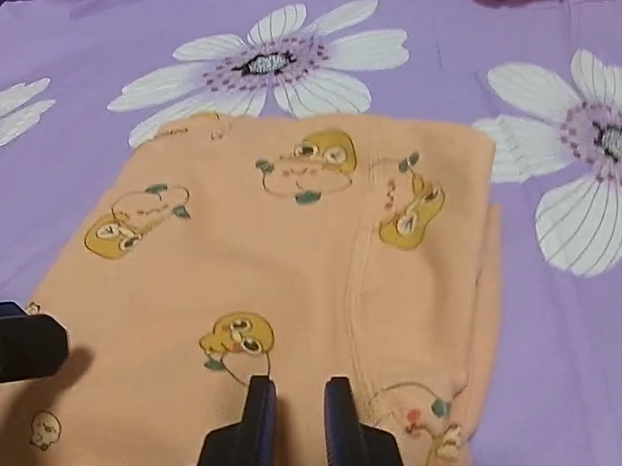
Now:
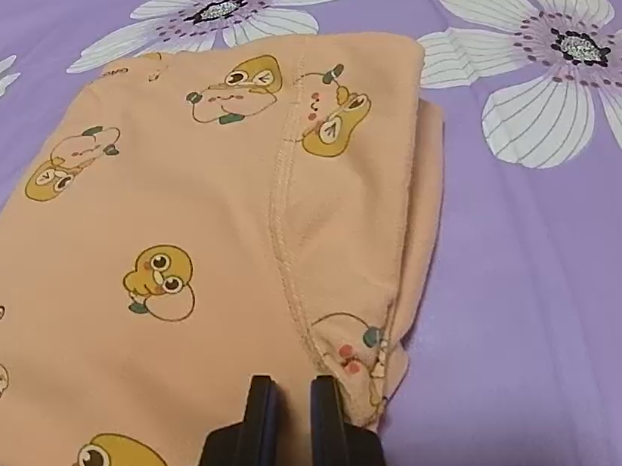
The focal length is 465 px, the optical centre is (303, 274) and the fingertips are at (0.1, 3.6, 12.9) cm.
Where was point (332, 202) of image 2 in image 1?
[405, 292]
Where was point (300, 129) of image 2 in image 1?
[377, 217]
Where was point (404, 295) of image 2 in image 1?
[471, 389]
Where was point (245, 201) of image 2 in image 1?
[322, 280]
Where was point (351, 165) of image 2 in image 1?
[424, 259]
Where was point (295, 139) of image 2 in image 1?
[371, 227]
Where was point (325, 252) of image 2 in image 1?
[398, 335]
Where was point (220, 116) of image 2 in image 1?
[296, 193]
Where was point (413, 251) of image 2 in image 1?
[478, 347]
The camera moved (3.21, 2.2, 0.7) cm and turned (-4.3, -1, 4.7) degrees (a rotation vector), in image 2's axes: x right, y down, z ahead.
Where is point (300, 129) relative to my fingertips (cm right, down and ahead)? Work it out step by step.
Match in image 1: (377, 217)
Lens distortion: small
With the camera's turn undone = (377, 217) rotated by (4.3, 1, -4.7) degrees = (380, 175)
Parallax in x = 380 − 300 = 80 px
Pixels from centre = 380 − 303 = 77 px
Depth = (focal length × move right − pixels from centre × move ahead) ÷ parallax = (465 × 3.21 − 77 × 0.7) ÷ 80 = (1492.65 − 53.9) ÷ 80 = 1438.75 ÷ 80 = 18.0 cm
Right of the camera ≈ -0.1 cm
Down from the camera ≈ -5.8 cm
From the fingertips = (right, down, depth) − fingertips = (-0.1, -5.8, 18.0) − (0.1, 3.6, 12.9) = (-0.2, -9.4, 5.1) cm
Would closing now pinch that exact spot? no
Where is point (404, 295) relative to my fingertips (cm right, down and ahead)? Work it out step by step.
Match in image 1: (471, 389)
Lens distortion: too large to triangulate
Depth ≈ 14.3 cm
Right of the camera = (x − centre x) × depth ÷ focal length = (404 − 303) × 14.3 ÷ 465 = 3.1 cm
Down from the camera = (y − centre y) × depth ÷ focal length = (295 − 274) × 14.3 ÷ 465 = 0.6 cm
From the fingertips = (right, down, depth) − fingertips = (3.1, 0.6, 14.3) − (0.1, 3.6, 12.9) = (3.0, -3.0, 1.4) cm
Would closing now pinch that exact spot? no
